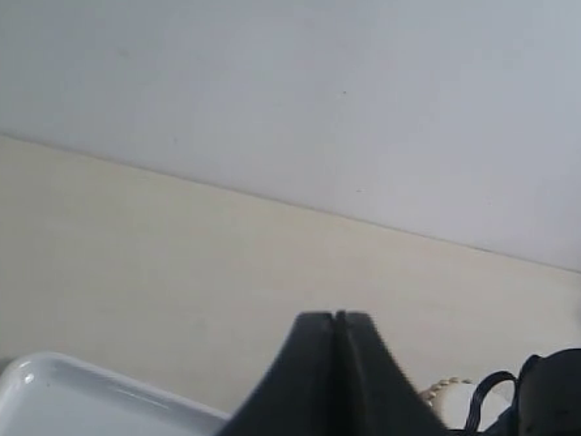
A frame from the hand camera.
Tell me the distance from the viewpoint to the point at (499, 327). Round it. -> 79 centimetres
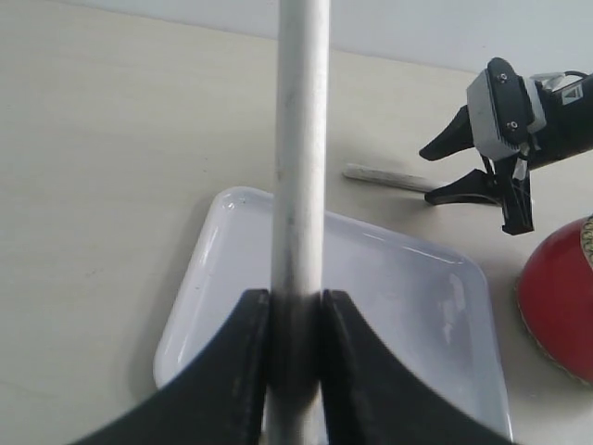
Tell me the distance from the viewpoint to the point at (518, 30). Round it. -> 64 centimetres
